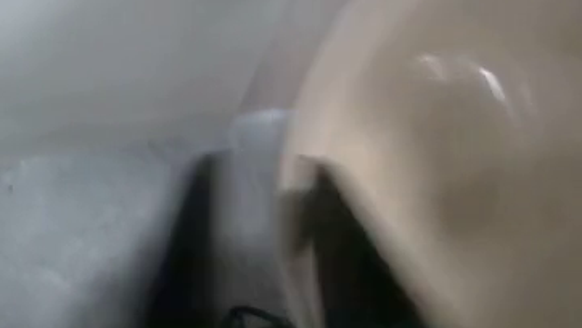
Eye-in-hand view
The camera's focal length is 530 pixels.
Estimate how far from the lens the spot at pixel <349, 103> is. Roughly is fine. Roughly 14 centimeters
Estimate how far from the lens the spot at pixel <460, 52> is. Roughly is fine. Roughly 15 centimeters
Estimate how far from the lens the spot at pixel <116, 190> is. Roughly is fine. Roughly 65 centimeters
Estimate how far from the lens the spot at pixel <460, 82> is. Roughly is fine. Roughly 15 centimeters
